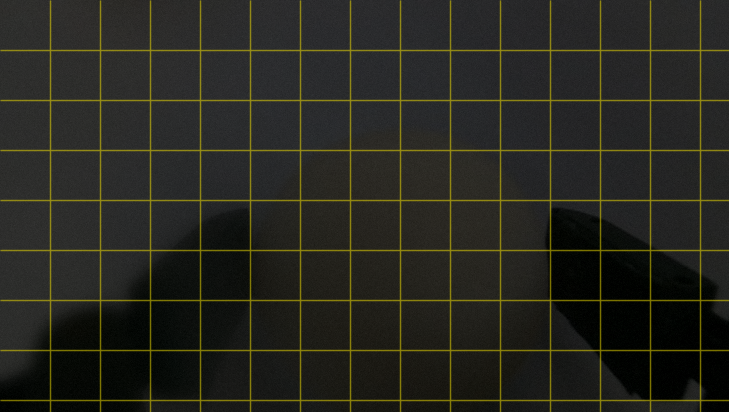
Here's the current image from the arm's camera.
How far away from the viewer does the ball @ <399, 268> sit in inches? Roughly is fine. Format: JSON {"value_in": 3}
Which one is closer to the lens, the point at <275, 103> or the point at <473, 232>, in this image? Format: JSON {"value": "point at <473, 232>"}
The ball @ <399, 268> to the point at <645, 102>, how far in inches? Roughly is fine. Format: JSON {"value_in": 4}
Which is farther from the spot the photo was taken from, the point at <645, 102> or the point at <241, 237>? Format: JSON {"value": "point at <645, 102>"}
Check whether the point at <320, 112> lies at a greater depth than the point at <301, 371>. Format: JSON {"value": true}
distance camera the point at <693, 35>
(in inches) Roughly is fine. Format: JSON {"value_in": 5}
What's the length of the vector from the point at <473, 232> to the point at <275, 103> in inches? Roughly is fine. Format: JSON {"value_in": 3}
